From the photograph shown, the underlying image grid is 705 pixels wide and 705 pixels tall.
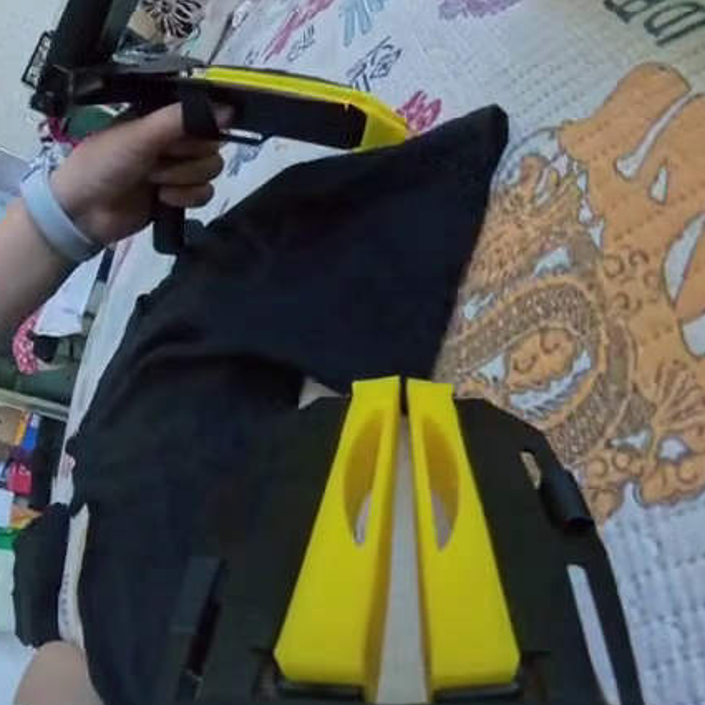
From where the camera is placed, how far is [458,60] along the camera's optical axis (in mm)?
273

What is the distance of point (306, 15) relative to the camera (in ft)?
1.992

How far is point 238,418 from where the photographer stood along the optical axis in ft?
1.041

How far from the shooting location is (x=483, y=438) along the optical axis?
0.308ft

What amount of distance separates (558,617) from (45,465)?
316.1cm

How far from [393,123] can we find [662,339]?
178 millimetres

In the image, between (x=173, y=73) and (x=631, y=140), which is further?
(x=173, y=73)

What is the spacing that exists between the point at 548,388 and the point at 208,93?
22.3 centimetres

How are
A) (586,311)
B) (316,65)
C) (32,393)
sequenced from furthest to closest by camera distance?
(32,393)
(316,65)
(586,311)

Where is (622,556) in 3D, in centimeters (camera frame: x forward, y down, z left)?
(11.8, 6.2, -8.2)

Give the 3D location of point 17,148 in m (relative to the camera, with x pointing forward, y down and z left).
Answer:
(2.380, -1.293, 2.102)

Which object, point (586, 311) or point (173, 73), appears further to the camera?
point (173, 73)

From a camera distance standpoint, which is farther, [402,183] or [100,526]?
[100,526]

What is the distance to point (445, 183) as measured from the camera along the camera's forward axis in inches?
9.01

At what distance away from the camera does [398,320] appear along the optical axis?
0.739 ft

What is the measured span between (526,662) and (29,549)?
103.8cm

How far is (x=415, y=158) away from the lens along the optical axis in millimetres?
242

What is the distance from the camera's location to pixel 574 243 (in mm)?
167

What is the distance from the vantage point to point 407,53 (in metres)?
0.326

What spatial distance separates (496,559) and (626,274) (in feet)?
0.407

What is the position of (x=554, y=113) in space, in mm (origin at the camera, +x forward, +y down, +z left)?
(195, -117, -93)

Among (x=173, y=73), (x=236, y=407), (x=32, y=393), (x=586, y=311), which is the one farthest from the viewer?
(x=32, y=393)

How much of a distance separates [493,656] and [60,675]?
0.794 metres
